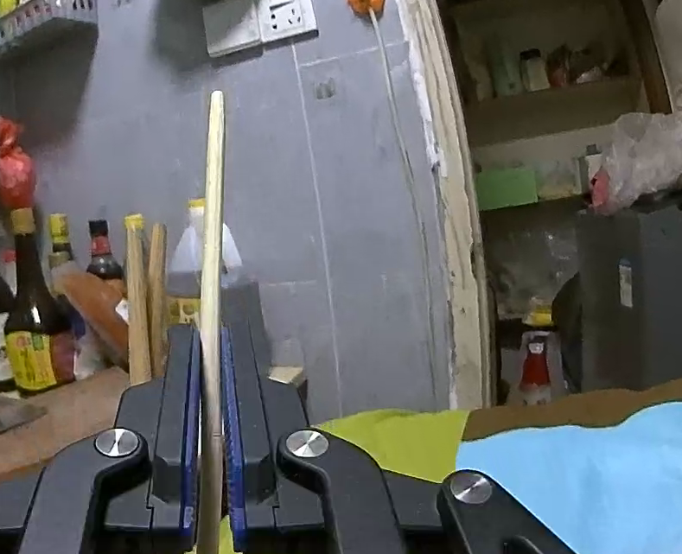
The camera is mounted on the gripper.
Input: Please identify which of pixel 444,320 and pixel 130,455 is nearest the camera.
Output: Depth-wise, of pixel 444,320 and pixel 130,455, the nearer is pixel 130,455.
Input: Looking at this photo, is pixel 501,318 or pixel 382,75 farther from where the picture was taken?
Output: Of pixel 501,318 and pixel 382,75, the one farther from the camera is pixel 501,318.
Input: What distance is pixel 552,104 from the camera at?
Output: From the lens, pixel 552,104 is about 181.2 cm away.
Input: What's the camera's distance to pixel 301,364?
Output: From where the picture was taken, pixel 301,364 is about 75.8 cm away.
Input: How far off is pixel 585,296 from whoever took this picture?
Output: Looking through the camera, pixel 585,296 is about 138.9 cm away.
Input: I want to know how far pixel 444,320 is from pixel 130,455.
Output: The actual distance between pixel 444,320 and pixel 130,455 is close to 65.0 cm.
